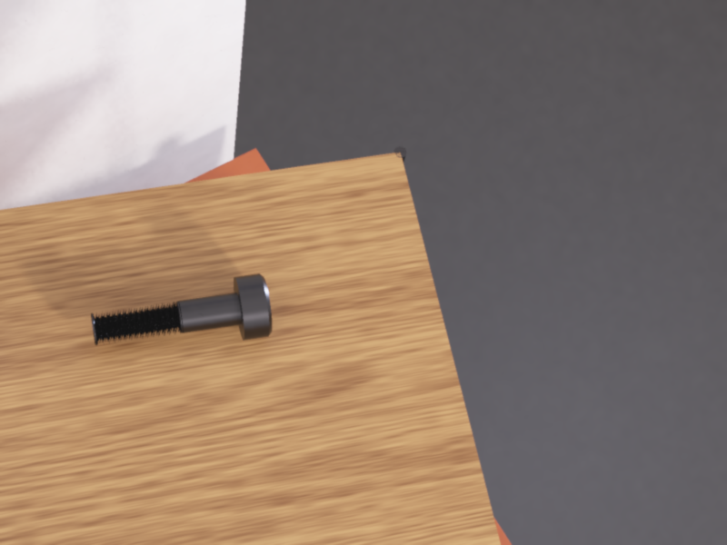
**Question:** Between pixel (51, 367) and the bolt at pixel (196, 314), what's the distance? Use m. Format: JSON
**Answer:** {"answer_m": 0.09}

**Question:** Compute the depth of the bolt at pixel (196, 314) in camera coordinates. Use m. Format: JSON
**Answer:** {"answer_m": 0.85}

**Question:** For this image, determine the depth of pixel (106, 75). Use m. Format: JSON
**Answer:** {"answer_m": 1.37}

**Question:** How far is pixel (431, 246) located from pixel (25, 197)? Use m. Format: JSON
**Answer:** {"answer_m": 0.95}

